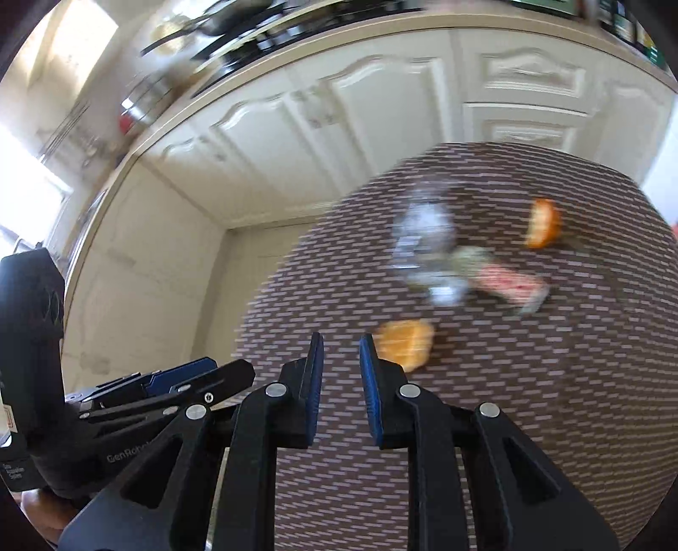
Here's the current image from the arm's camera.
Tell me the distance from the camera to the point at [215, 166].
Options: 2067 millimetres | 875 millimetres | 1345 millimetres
875 millimetres
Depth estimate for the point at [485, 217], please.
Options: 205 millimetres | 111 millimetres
205 millimetres
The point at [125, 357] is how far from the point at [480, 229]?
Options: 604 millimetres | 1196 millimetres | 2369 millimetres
1196 millimetres
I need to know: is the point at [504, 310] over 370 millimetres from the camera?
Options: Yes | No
No
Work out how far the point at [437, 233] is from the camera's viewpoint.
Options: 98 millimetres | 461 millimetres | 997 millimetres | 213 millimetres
213 millimetres
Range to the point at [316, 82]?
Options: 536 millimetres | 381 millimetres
536 millimetres
